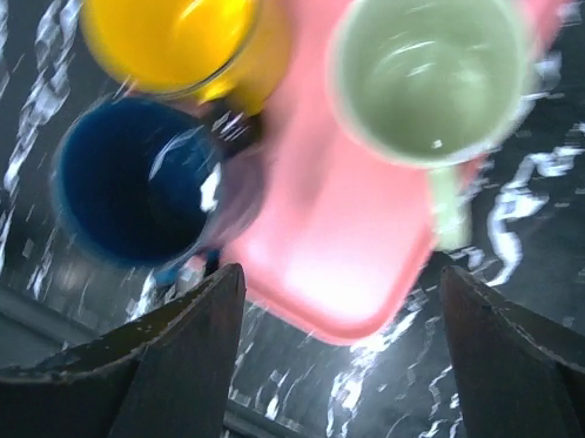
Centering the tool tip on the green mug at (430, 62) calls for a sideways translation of 5 cm right.
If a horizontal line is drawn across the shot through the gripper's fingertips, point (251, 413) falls below it.
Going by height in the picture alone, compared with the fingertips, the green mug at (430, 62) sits higher.
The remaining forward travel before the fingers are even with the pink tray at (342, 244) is 9 cm.
